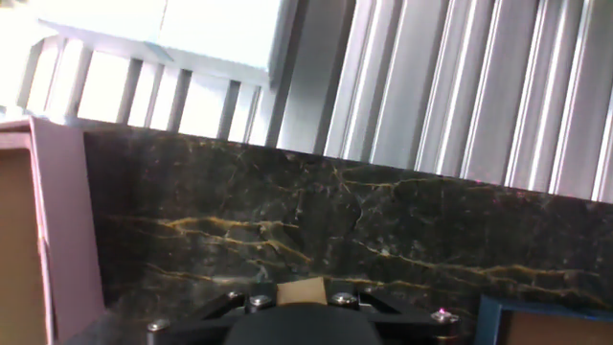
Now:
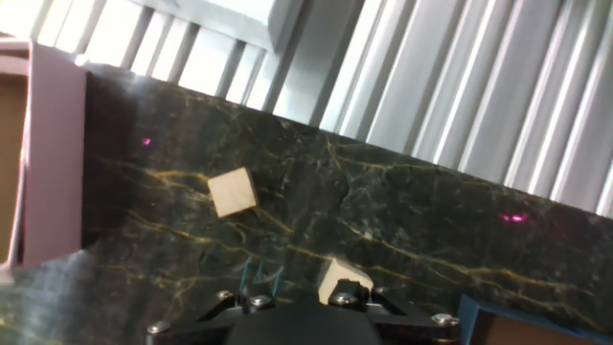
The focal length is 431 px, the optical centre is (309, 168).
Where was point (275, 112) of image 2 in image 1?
[278, 146]
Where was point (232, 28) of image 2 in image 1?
[225, 71]
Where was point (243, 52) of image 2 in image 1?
[239, 91]
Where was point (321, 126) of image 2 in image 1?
[325, 154]
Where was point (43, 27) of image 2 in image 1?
[31, 91]
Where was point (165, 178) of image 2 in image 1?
[178, 227]
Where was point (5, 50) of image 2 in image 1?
[5, 128]
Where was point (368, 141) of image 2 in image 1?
[372, 161]
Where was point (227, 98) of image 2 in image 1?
[229, 138]
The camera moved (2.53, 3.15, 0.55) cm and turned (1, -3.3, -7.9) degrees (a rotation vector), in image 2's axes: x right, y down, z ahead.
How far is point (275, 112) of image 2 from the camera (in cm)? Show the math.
Same point in image 1: (278, 146)
Lens distortion: small
Corrected for the turn = (278, 146) rotated by (-1, 3.3, 7.9) degrees = (306, 151)
Shift in y = 151 - 112 = 39 px
Pixels from centre = 151 - 168 = -17 px
Depth = (focal length * move down - pixels from centre * move ahead) / shift = (431 * 3.15 - (-17) * 0.55) / 39 = (1357.65 - (-9.35)) / 39 = 1367 / 39 = 35.1 cm
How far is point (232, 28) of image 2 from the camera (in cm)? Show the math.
Same point in image 1: (225, 71)
Lens distortion: small
Corrected for the turn = (225, 71) rotated by (-1, 3.3, 7.9) degrees = (264, 71)
Shift in y = 71 - 28 = 43 px
Pixels from centre = 71 - 168 = -97 px
Depth = (focal length * move down - pixels from centre * move ahead) / shift = (431 * 3.15 - (-97) * 0.55) / 43 = (1357.65 - (-53.35)) / 43 = 1411 / 43 = 32.8 cm
